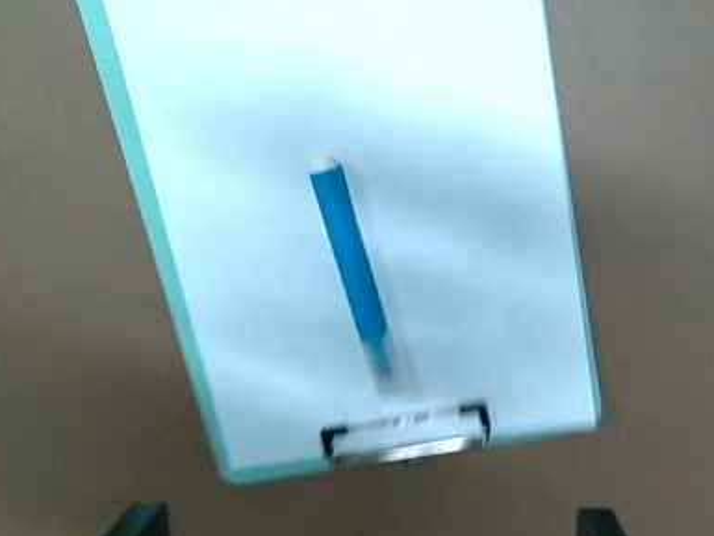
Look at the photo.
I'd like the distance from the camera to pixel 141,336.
41.2 centimetres
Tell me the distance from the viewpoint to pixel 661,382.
38.4 centimetres
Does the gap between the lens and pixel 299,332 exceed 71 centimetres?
no
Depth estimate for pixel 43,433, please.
43.5 centimetres
